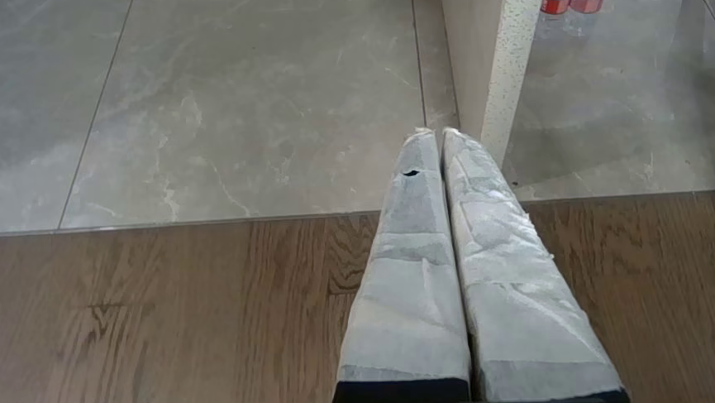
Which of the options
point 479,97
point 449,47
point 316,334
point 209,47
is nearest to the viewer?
point 479,97

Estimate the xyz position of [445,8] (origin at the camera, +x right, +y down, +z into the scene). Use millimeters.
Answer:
(176, -383, 1046)

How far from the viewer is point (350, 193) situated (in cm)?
89.6

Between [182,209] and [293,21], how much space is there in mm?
472

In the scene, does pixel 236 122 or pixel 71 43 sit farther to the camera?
pixel 71 43

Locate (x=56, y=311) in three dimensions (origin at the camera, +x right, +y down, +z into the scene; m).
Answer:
(-0.445, 0.162, 0.833)

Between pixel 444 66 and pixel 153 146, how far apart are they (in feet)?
1.821

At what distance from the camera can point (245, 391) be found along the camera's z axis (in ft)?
2.467

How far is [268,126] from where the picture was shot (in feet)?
3.219

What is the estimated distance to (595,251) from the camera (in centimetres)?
81.1

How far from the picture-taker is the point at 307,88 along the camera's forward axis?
3.343 ft

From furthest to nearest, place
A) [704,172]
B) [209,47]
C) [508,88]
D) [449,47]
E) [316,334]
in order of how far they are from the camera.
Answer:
[209,47] → [449,47] → [704,172] → [316,334] → [508,88]

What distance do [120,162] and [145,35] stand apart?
320mm

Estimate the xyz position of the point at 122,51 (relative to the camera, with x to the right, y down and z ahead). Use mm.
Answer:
(-474, -304, 1106)

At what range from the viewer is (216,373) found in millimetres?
766

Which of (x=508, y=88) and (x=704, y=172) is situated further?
(x=704, y=172)

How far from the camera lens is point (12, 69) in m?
1.102

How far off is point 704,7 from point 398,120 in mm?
702

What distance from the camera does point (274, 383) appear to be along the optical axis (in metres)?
0.753

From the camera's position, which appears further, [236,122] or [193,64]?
[193,64]

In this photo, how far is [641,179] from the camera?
865mm

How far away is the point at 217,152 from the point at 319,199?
0.209 meters

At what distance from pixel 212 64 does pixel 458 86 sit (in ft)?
1.607
